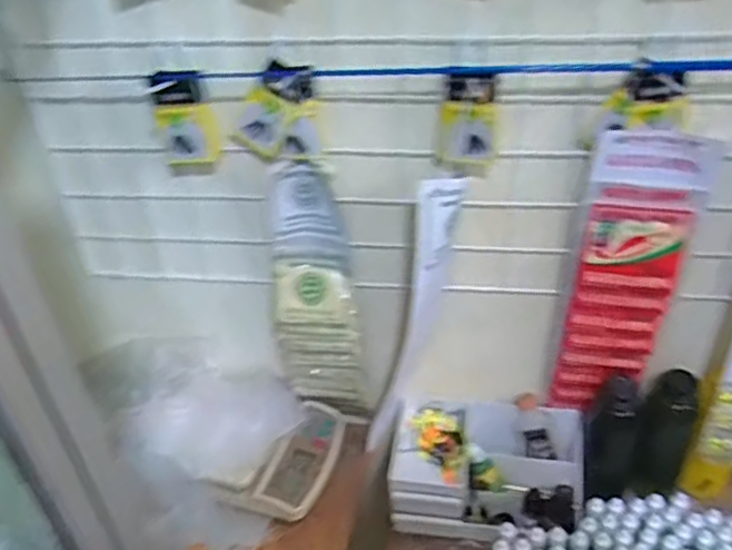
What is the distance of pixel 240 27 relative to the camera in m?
0.685

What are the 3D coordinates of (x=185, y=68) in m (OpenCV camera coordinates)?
(-0.178, -0.203, 0.713)

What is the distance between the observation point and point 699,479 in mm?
904

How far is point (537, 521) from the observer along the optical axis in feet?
2.833

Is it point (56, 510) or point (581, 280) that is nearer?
point (56, 510)

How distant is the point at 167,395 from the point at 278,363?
0.143 meters

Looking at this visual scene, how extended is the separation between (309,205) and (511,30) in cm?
26.9

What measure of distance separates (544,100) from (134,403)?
23.61 inches

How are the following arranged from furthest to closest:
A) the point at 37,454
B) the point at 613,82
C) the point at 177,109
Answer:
1. the point at 177,109
2. the point at 613,82
3. the point at 37,454

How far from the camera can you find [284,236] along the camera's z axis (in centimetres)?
81.1

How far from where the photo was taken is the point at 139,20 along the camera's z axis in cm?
69.3

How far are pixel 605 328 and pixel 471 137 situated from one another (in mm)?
278

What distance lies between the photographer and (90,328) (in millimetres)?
916

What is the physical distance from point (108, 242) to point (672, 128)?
2.057 feet

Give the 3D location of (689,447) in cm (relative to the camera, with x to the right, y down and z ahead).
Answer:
(39.7, 21.1, 89.2)

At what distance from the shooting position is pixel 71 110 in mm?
764

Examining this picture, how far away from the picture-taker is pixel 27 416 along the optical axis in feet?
1.262

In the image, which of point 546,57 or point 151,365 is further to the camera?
point 151,365

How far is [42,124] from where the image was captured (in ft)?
2.529

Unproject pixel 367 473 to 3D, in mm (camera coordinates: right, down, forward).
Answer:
(2, 251, 913)

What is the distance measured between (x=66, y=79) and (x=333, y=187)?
0.961 feet

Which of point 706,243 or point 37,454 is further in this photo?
point 706,243

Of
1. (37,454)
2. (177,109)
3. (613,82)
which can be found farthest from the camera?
(177,109)
